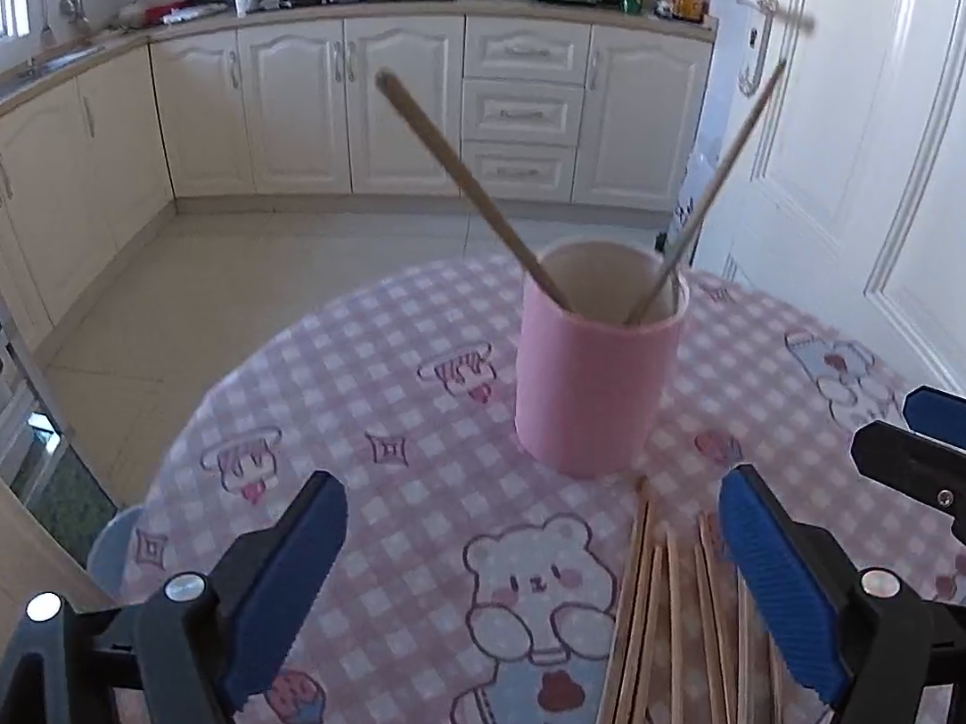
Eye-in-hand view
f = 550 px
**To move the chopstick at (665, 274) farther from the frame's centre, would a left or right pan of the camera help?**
Left

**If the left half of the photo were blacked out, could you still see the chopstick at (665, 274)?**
Yes

